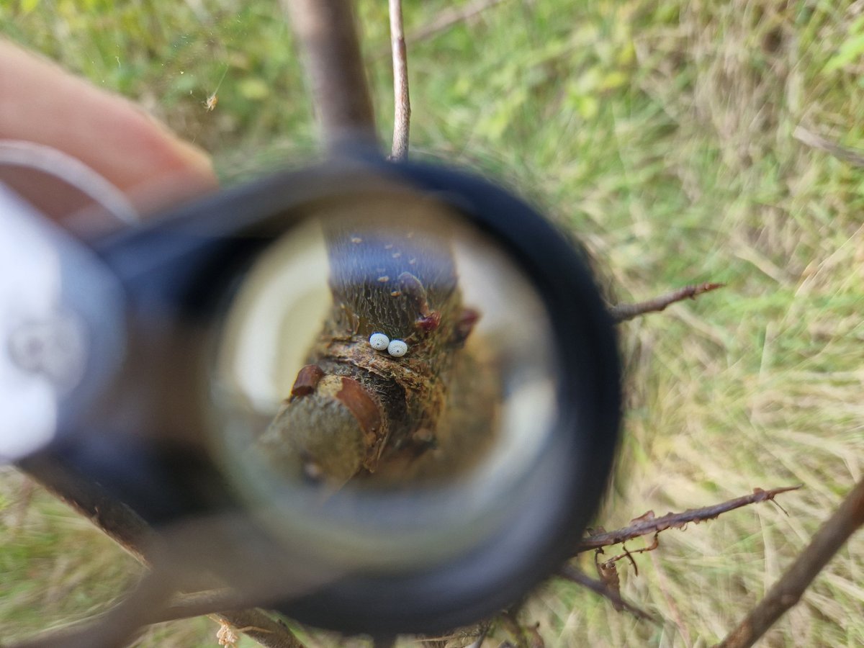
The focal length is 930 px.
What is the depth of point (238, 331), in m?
0.055
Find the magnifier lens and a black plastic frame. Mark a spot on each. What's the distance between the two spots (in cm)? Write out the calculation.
Magnifier lens: pixel (384, 383), depth ≈ 5.3 cm
Black plastic frame: pixel (212, 269), depth ≈ 5.1 cm
Gap in the image plane ≈ 1.1 cm
Depth gap = 5.3 - 5.1 = 0.2 cm
Straight-line distance = √(gap in the image plane² + depth gap²) = √(1.1² + 0.2²) = 1.1 cm
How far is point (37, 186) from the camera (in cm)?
5.8
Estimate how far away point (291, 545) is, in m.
0.051
